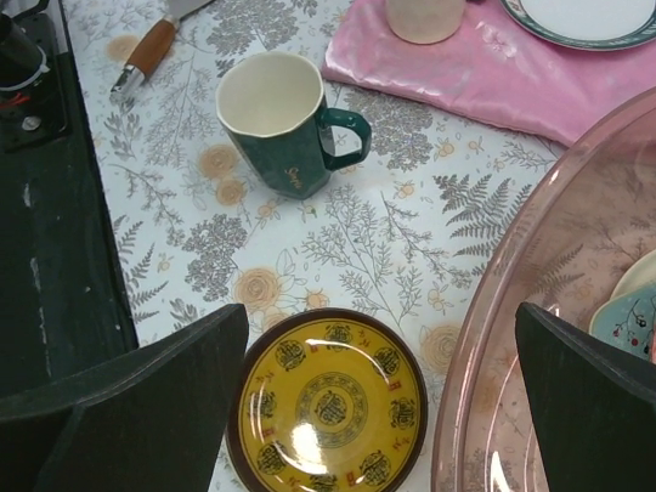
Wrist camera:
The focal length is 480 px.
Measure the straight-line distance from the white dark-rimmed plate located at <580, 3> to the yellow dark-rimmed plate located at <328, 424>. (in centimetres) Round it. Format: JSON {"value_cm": 50}
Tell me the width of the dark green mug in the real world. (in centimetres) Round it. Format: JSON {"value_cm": 8}
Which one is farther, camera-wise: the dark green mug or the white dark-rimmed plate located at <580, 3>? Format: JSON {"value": "white dark-rimmed plate"}
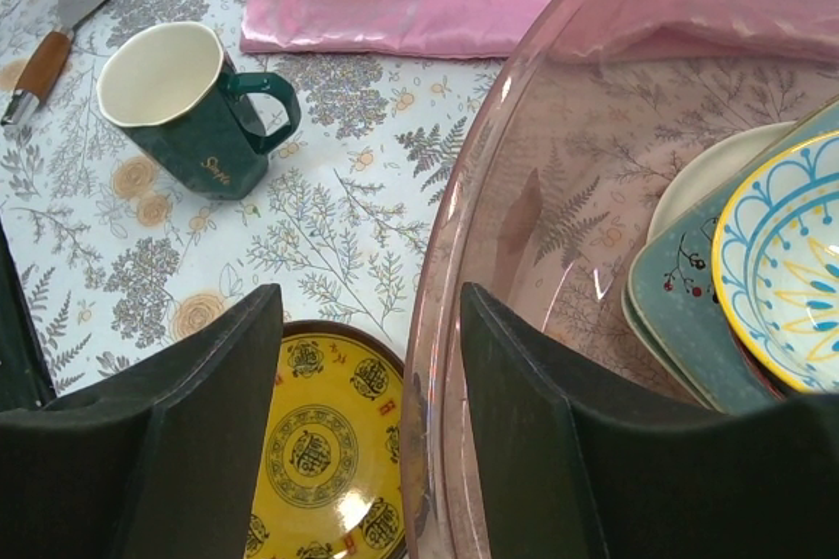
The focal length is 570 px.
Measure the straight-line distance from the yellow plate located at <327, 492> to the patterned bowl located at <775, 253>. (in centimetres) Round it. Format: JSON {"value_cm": 25}
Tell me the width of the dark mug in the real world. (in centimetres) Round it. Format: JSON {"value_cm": 8}
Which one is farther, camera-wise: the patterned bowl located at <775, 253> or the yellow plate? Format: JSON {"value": "yellow plate"}
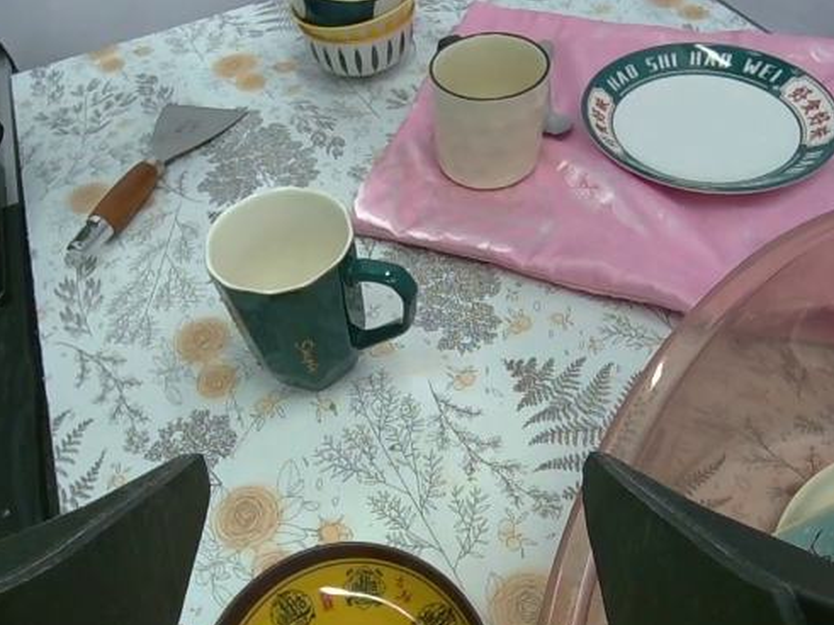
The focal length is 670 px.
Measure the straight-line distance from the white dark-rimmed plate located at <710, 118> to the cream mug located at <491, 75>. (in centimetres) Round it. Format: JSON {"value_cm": 19}
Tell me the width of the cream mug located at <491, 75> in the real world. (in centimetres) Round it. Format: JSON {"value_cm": 8}
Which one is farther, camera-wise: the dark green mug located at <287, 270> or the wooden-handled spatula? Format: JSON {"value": "wooden-handled spatula"}
